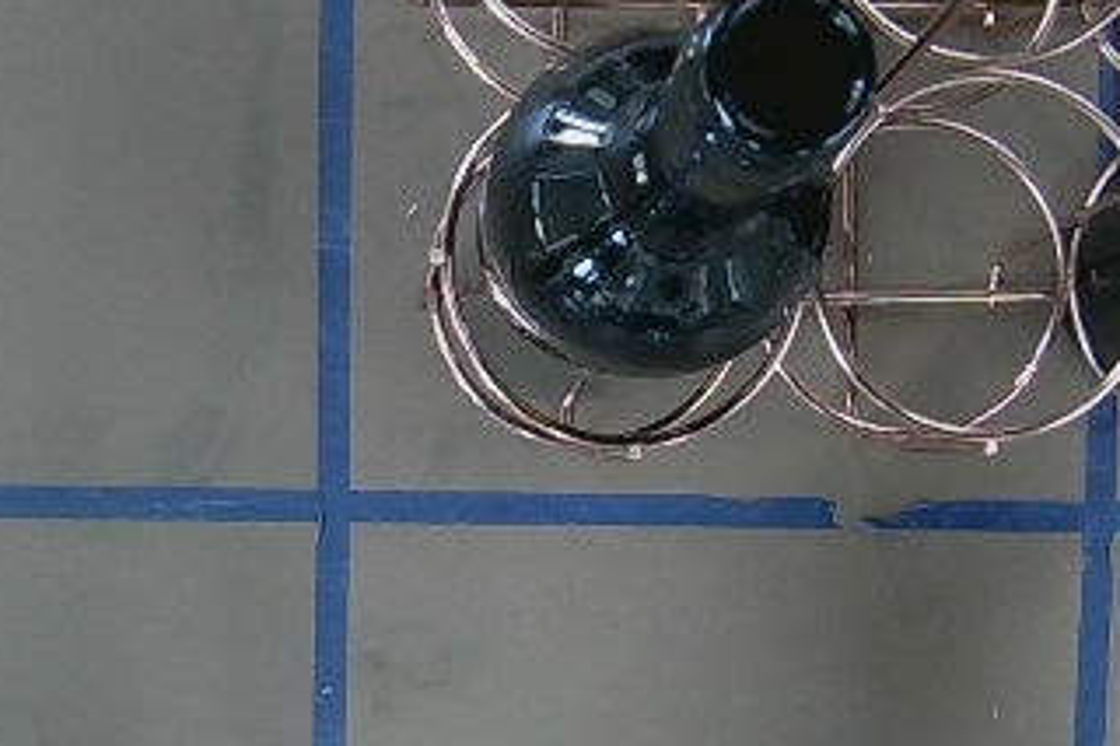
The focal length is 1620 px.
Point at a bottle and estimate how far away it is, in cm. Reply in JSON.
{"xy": [656, 215], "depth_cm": 29.6}
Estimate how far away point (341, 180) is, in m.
0.478
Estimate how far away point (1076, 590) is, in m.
0.501
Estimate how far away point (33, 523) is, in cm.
47.8
